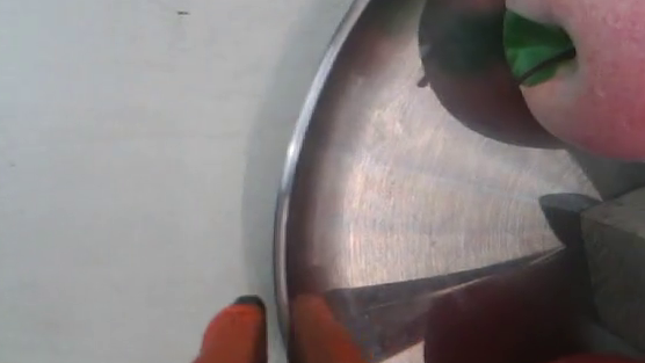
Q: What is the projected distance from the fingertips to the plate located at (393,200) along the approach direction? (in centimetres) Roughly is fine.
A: 6
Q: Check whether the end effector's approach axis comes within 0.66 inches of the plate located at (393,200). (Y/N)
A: N
